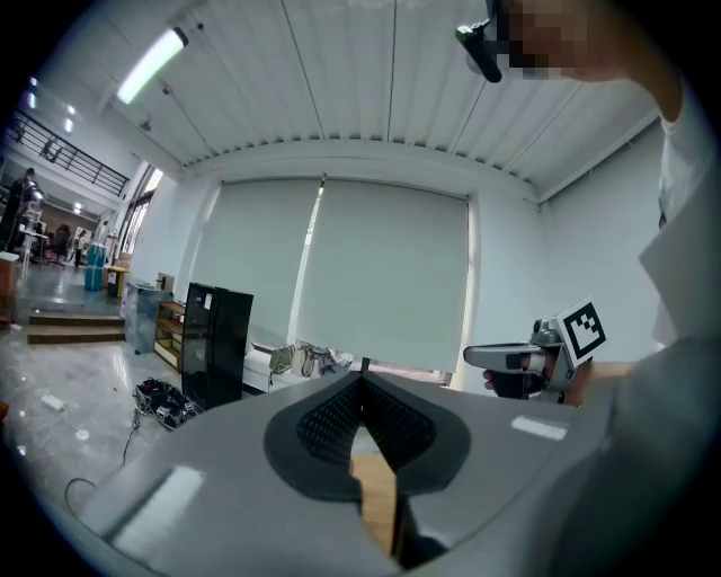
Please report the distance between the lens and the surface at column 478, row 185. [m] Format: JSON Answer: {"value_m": 1.552}
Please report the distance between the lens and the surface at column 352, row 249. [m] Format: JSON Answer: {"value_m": 1.764}
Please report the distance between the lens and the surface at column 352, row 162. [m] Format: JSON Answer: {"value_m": 1.683}
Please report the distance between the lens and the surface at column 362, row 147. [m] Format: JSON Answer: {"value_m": 1.583}
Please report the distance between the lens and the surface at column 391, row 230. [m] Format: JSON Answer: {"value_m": 1.749}
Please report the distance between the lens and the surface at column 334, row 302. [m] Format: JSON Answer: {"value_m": 1.717}
